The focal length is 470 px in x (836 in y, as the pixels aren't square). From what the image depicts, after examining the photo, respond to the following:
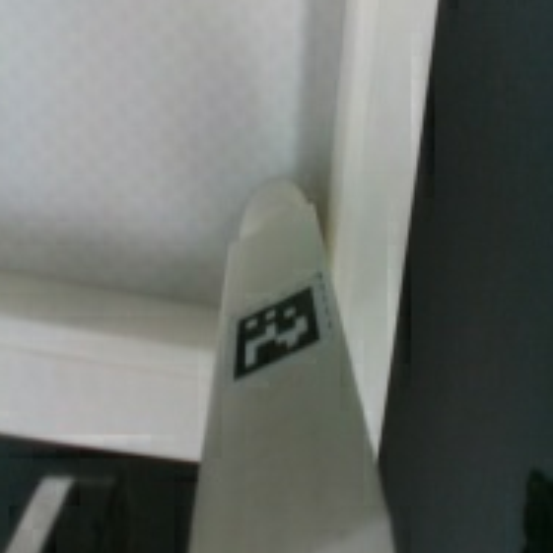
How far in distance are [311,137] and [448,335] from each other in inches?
3.21

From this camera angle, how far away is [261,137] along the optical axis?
189 millimetres

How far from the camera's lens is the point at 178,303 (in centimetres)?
20.0

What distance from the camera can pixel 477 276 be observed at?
0.205m

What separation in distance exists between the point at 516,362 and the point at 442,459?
0.140 feet

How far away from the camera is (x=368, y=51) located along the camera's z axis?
0.158 m

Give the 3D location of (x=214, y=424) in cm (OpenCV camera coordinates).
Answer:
(-1.3, 1.7, 9.6)

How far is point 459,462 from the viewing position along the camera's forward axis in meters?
0.222

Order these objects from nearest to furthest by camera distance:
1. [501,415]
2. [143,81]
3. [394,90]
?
[394,90] < [143,81] < [501,415]

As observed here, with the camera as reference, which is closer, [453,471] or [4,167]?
[4,167]

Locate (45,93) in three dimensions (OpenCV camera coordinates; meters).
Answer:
(-0.088, -0.040, 0.183)

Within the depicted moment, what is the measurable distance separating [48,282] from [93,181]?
3.1cm

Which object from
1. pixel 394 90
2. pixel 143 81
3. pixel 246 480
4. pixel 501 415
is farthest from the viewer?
pixel 501 415

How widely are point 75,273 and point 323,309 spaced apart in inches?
4.99

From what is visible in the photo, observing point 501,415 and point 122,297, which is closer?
point 122,297

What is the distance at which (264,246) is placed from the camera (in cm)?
15.2

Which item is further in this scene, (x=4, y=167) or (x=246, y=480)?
(x=4, y=167)

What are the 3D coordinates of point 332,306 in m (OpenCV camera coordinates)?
(0.014, 0.004, 0.112)

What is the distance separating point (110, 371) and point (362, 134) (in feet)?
0.349

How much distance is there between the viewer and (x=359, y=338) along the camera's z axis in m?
0.177

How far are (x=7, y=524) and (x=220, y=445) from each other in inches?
6.90

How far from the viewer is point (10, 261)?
0.195 metres

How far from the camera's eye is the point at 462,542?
0.230 meters
